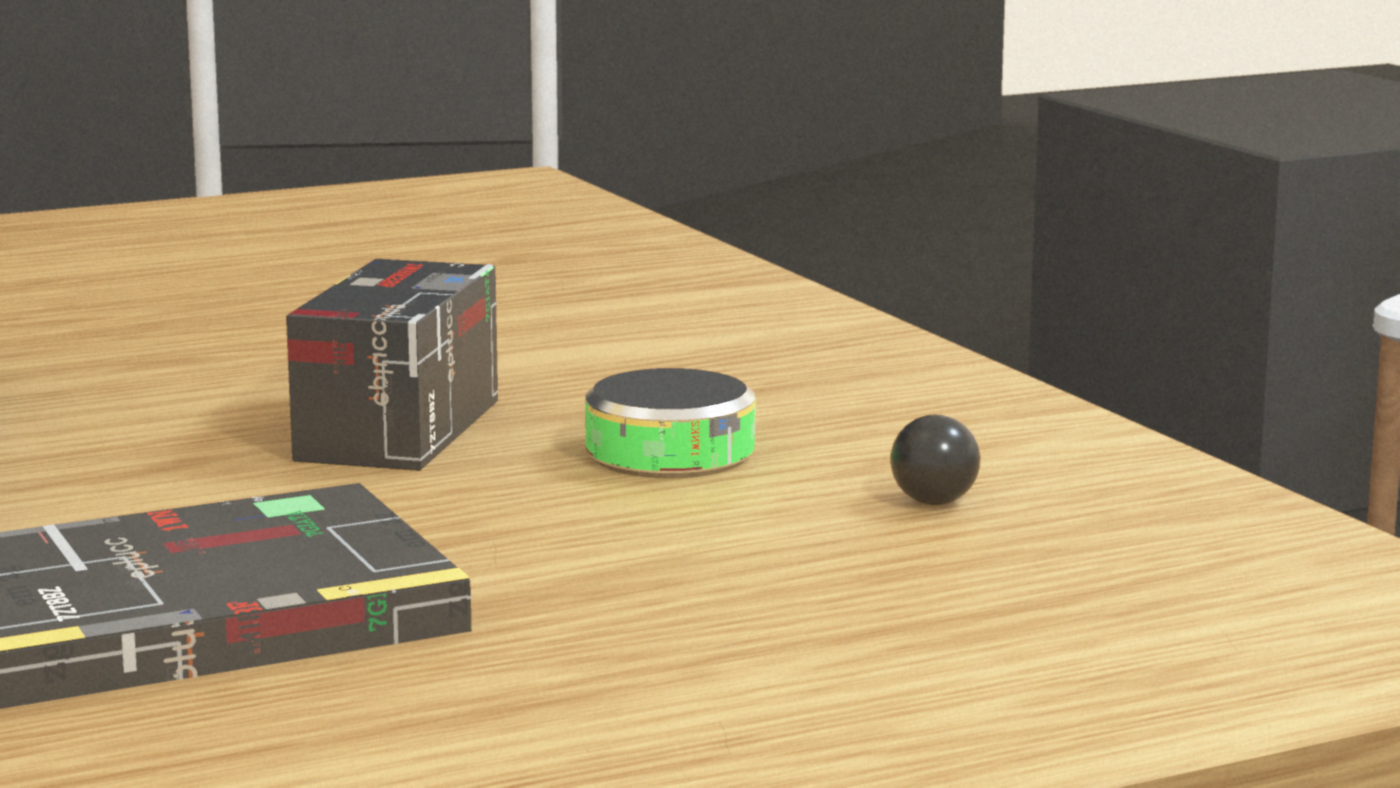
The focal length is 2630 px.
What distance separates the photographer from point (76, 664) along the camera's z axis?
39.89 inches

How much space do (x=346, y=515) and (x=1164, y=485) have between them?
399 mm

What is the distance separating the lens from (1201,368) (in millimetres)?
3449

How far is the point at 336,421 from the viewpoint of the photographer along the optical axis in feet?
4.26

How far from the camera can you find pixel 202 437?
135.0cm

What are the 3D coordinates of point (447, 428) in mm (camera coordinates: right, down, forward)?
(-128, 17, 1331)

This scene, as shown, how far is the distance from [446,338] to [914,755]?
1.451 ft

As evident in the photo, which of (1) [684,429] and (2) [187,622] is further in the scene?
(1) [684,429]

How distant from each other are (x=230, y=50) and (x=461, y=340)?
167.0 cm

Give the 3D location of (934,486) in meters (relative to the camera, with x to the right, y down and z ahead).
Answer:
(0.109, 0.043, 1.225)

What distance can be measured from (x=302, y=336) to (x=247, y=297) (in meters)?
0.36

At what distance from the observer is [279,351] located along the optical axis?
4.973 ft

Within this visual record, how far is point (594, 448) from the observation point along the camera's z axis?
1299 millimetres

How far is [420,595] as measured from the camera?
1.07m

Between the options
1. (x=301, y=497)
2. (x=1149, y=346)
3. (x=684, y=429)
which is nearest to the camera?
(x=301, y=497)

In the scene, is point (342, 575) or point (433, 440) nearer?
point (342, 575)

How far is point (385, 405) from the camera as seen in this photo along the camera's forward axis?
4.231 feet
